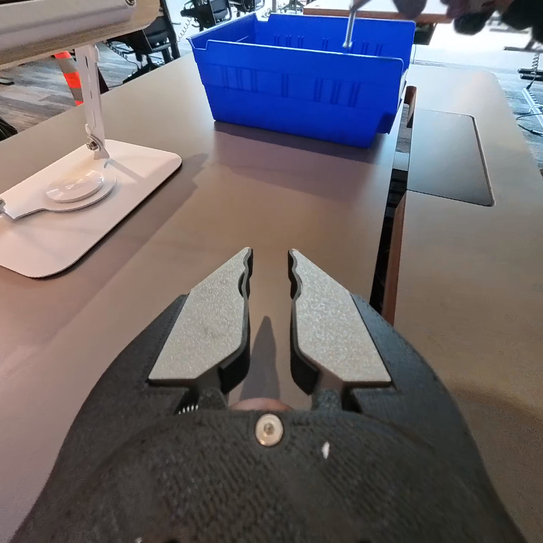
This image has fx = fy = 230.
[request] What's the distance from my viewpoint to the surface at (x=130, y=410)? In centimeters, please. Number only.
[reply] 5.7
[request] Work out how far the surface at (x=268, y=295) is from the camera's viewpoint. In centimeters, please. Number only.
[reply] 19.9
[request] Checking: how far is the surface at (x=392, y=15) from my camera right now? In centimeters, please. Number only.
[reply] 113.2
